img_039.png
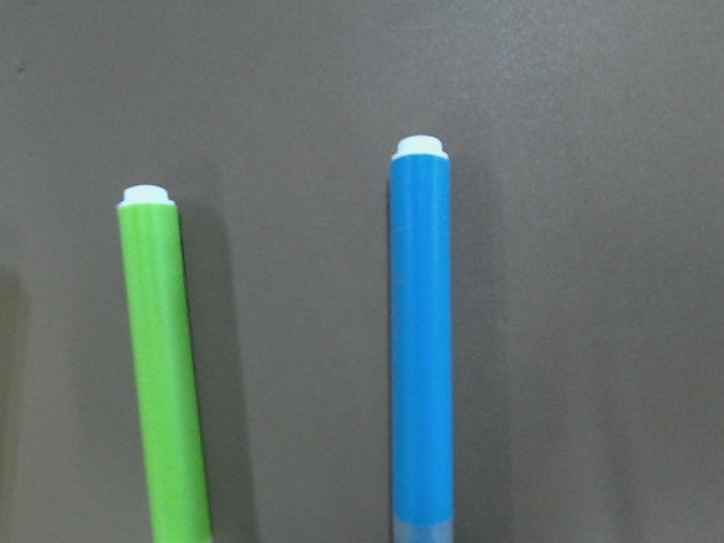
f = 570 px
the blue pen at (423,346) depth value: 13.7 cm
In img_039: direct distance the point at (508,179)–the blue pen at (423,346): 5.2 cm
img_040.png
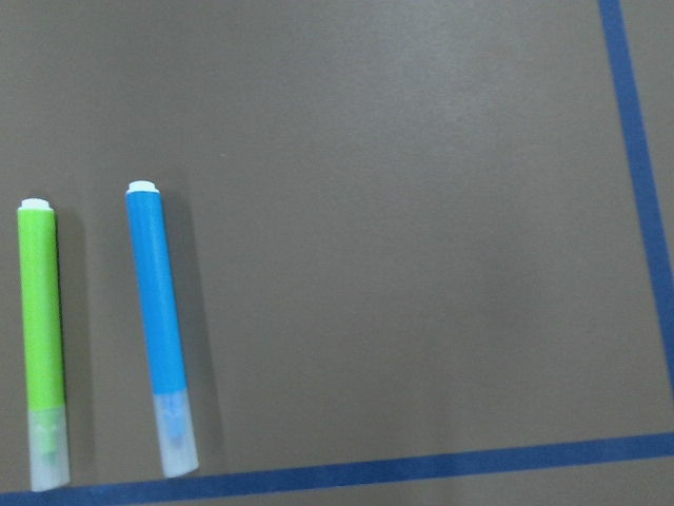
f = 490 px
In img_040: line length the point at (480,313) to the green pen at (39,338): 19.0 cm
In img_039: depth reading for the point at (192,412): 16.2 cm
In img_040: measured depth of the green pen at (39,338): 20.9 cm
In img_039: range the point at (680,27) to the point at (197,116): 13.4 cm
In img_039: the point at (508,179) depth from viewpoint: 15.3 cm
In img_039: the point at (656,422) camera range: 14.7 cm
